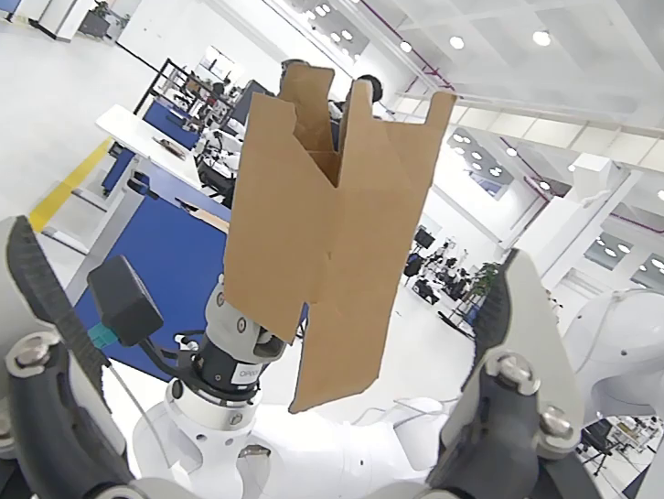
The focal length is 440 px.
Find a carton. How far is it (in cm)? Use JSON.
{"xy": [338, 216], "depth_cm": 24.8}
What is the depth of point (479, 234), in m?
6.542
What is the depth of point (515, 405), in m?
0.077
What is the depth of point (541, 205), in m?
6.492
